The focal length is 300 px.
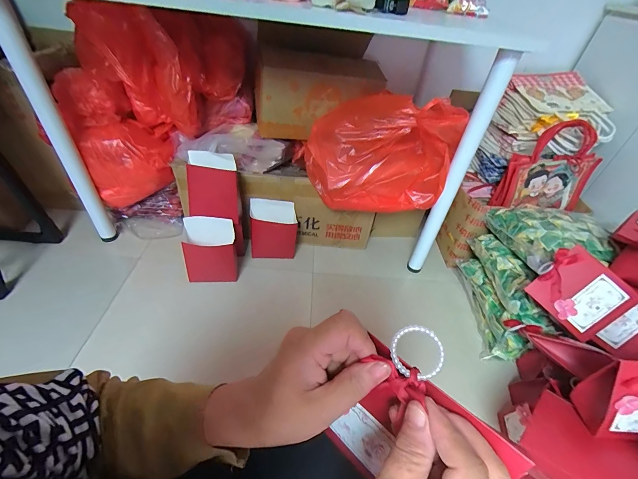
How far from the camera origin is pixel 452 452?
16.8 centimetres

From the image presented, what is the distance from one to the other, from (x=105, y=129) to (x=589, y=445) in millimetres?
1407

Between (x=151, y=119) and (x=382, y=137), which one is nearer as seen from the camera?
(x=382, y=137)

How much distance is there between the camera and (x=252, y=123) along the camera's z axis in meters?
1.025

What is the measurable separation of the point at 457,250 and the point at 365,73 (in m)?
0.679

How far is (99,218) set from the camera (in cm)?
109.6

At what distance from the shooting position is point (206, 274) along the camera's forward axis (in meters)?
0.970

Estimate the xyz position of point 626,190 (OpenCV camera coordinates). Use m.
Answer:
(0.915, -0.147, 0.897)

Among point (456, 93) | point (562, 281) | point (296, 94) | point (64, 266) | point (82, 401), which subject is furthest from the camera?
point (456, 93)

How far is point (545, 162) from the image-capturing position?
3.061 ft

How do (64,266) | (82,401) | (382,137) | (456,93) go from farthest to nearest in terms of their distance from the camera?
(456,93)
(64,266)
(382,137)
(82,401)

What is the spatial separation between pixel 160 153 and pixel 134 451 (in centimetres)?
93.6

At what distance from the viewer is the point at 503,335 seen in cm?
80.6

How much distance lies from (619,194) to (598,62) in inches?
18.77

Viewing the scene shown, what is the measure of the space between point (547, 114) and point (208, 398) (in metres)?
1.164

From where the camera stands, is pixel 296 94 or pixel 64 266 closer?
pixel 296 94

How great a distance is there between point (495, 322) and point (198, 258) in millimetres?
877

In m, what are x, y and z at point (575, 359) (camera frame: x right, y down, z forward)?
(0.534, 0.249, 0.627)

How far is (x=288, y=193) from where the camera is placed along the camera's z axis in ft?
3.218

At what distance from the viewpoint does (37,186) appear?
1205mm

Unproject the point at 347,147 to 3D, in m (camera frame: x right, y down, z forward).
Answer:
(0.079, -0.254, 0.835)

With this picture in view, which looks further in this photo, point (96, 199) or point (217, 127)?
point (96, 199)

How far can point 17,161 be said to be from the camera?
1140 millimetres
